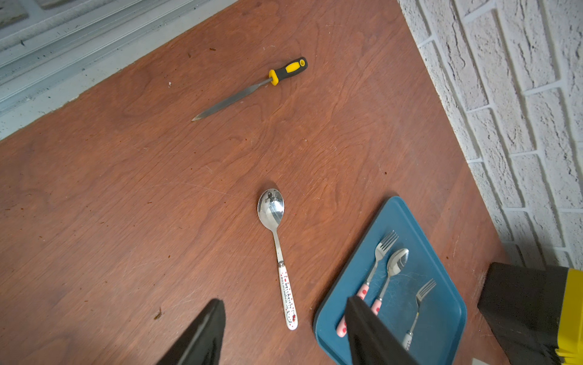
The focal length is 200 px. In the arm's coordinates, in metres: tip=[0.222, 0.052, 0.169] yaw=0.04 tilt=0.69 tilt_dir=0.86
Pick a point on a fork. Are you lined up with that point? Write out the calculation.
Fork: pixel (385, 244)
Going straight down, the gripper lands at: (218, 234)
Offset right in the image ≈ 0.288 m
Offset up in the image ≈ -0.045 m
Image right, in the arm's axes = (cos(yaw), sin(yaw)) = (cos(0.04), sin(0.04)) = (0.999, 0.040)
Image up, in the arm's axes = (-sin(yaw), cos(yaw)) = (-0.040, 0.999)
Move = offset right × image right + offset up × image up = 0.288 × (0.999, 0.040) + (-0.045) × (-0.040, 0.999) = (0.290, -0.033) m
Target = tip + move = (0.222, 0.052) + (0.290, -0.033) = (0.512, 0.019) m
Length of the move = √(0.290² + (-0.033)²) = 0.292 m
Lined up (within 0.02 m)? 0.292 ≥ 0.02, so no
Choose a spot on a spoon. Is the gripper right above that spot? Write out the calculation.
Spoon: pixel (270, 206)
Going straight down, the gripper lands at: (218, 234)
Offset right in the image ≈ 0.060 m
Offset up in the image ≈ 0.030 m
Image right, in the arm's axes = (cos(yaw), sin(yaw)) = (cos(0.04), sin(0.04)) = (0.999, 0.040)
Image up, in the arm's axes = (-sin(yaw), cos(yaw)) = (-0.040, 0.999)
Move = offset right × image right + offset up × image up = 0.060 × (0.999, 0.040) + 0.030 × (-0.040, 0.999) = (0.059, 0.032) m
Target = tip + move = (0.222, 0.052) + (0.059, 0.032) = (0.281, 0.084) m
Length of the move = √(0.059² + 0.032²) = 0.067 m
Lined up (within 0.02 m)? 0.067 ≥ 0.02, so no
